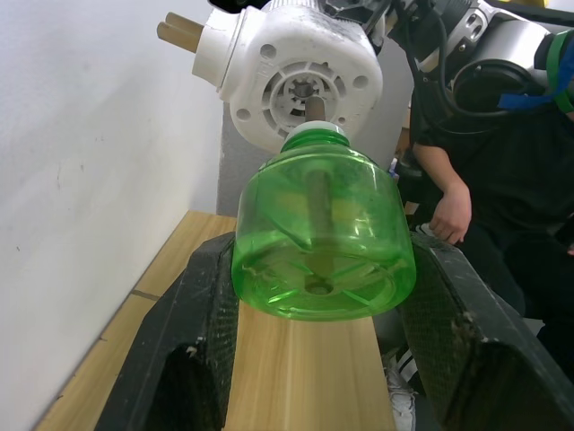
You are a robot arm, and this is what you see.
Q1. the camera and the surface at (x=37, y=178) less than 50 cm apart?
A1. Yes.

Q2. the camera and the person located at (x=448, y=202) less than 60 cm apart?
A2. No.

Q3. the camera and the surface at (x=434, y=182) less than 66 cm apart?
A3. No.

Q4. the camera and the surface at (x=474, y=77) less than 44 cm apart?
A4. Yes.

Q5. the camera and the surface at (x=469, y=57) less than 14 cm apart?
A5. No.

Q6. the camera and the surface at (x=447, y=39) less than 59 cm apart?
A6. Yes.

